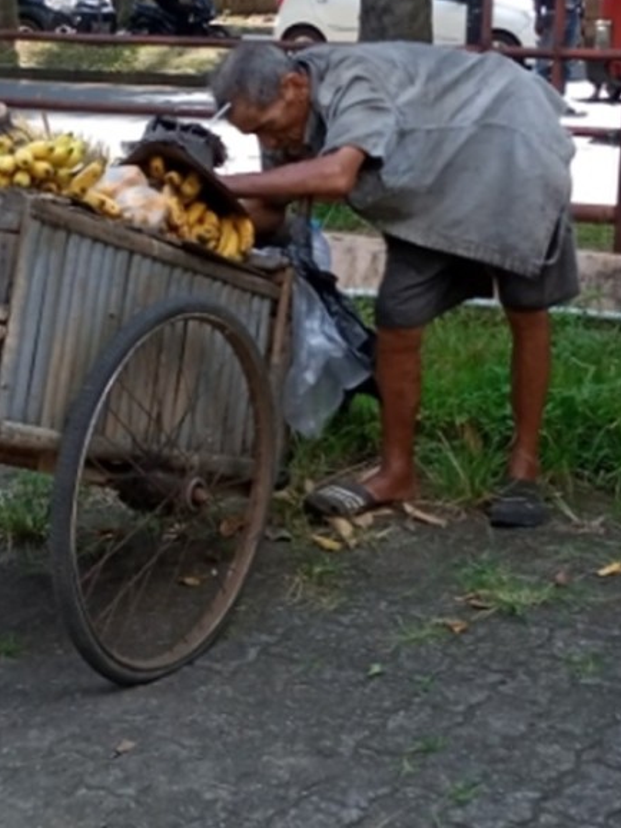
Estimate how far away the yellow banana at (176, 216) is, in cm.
467.6
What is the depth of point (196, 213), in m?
4.785
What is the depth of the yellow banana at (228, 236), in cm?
485.2
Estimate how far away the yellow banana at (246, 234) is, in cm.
488.3
